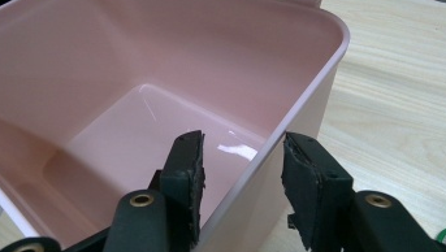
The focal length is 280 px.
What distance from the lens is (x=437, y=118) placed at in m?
0.249

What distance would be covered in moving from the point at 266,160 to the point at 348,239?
3.2cm

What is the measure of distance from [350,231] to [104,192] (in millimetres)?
210

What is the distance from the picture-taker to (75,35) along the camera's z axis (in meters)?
0.239

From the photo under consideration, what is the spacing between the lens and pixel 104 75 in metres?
0.274

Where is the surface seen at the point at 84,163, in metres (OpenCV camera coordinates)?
(-0.126, 0.034, 0.252)

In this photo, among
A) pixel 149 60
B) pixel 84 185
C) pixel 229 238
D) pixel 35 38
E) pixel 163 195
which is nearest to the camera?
pixel 163 195

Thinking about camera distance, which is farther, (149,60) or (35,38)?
(149,60)

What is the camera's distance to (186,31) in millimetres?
224

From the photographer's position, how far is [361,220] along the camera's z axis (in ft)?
0.205

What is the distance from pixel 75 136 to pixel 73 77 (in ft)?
0.189

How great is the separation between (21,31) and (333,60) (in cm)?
21.6

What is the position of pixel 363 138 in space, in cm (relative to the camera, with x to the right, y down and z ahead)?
(12.1, 1.1, 24.5)

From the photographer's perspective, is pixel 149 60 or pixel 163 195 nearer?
pixel 163 195

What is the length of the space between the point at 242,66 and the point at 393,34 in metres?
0.224

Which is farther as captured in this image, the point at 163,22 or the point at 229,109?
the point at 229,109

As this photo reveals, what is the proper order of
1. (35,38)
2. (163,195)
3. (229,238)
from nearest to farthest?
(163,195) → (229,238) → (35,38)

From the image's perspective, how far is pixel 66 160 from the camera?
256mm

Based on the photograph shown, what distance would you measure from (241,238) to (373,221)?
65 mm

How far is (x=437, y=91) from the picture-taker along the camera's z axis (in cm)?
26.9

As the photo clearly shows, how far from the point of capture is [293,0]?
15.8 centimetres

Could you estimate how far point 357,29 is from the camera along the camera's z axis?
1.127ft

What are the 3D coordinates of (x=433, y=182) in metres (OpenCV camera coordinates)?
(0.159, 0.043, 0.213)
